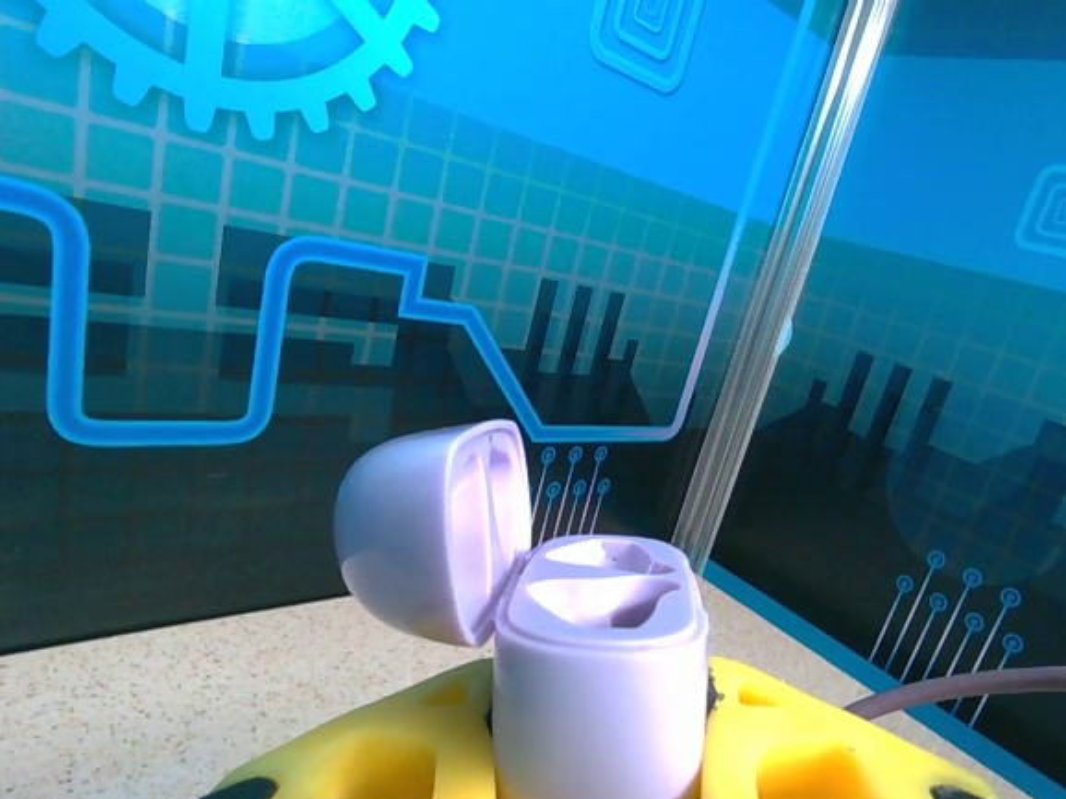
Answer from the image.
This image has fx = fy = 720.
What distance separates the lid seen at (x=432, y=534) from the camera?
About 74 millimeters
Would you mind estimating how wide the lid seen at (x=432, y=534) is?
About 25 millimeters
